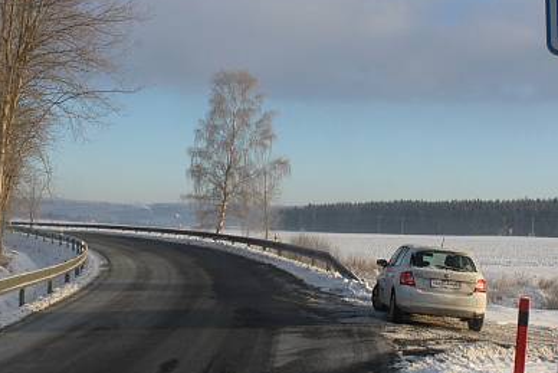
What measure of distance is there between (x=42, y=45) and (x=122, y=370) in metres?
24.3

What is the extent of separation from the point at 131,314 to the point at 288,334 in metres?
4.44

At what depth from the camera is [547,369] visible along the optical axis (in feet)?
34.8

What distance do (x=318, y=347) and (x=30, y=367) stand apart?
4.29 m

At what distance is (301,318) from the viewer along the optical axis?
16.0 metres

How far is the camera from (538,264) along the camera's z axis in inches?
1889

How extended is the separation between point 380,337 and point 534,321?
5.39 metres

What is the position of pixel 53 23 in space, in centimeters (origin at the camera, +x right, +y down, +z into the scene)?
(-877, -632, 3214)

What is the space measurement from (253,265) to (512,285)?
10.8 m

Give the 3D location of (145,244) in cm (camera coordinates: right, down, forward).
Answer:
(-873, 383, 5308)

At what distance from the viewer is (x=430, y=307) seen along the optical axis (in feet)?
48.8

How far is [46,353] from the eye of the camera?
11.8m

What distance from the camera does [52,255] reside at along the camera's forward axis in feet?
139

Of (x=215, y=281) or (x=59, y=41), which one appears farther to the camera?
(x=59, y=41)

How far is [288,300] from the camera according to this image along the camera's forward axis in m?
19.7

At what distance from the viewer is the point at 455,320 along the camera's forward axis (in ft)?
56.6

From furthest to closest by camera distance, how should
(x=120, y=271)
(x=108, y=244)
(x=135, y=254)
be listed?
(x=108, y=244), (x=135, y=254), (x=120, y=271)

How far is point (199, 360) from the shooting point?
11.2m

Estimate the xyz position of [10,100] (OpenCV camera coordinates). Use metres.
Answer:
(-10.19, -3.25, 31.24)

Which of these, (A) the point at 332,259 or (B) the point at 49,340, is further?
(A) the point at 332,259

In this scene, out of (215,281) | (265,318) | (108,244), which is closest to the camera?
(265,318)

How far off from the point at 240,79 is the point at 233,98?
1.45m
